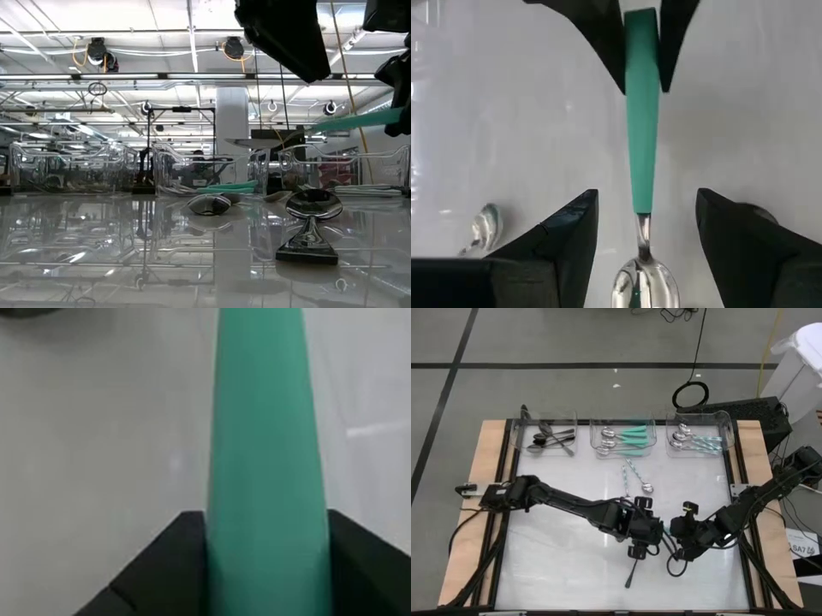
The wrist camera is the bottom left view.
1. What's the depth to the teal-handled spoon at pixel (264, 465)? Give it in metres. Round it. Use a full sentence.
The range from the camera to the teal-handled spoon at pixel (264, 465) is 0.09 metres.
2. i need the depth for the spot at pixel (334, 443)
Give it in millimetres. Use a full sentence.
The z-distance from the camera to the spot at pixel (334, 443) is 189 millimetres.
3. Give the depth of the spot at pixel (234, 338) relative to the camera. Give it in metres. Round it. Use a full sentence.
The spot at pixel (234, 338) has a depth from the camera of 0.10 metres.
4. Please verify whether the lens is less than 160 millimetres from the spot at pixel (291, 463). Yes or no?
yes
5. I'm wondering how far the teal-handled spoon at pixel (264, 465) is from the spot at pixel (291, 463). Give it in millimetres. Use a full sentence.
A string stretched from the spot at pixel (291, 463) to the teal-handled spoon at pixel (264, 465) would measure 4 millimetres.
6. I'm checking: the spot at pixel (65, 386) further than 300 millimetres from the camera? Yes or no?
no
